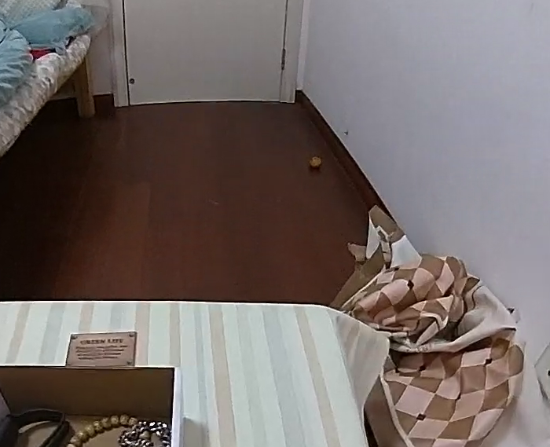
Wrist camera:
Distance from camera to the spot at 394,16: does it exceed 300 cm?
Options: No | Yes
No
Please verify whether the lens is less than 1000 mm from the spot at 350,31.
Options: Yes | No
No
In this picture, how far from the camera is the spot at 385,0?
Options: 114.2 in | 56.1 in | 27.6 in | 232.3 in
56.1 in
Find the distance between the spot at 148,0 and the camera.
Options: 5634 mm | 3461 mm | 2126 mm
2126 mm
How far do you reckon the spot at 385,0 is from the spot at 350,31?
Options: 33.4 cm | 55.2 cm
33.4 cm
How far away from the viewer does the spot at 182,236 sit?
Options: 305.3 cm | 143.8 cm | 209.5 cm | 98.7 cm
143.8 cm
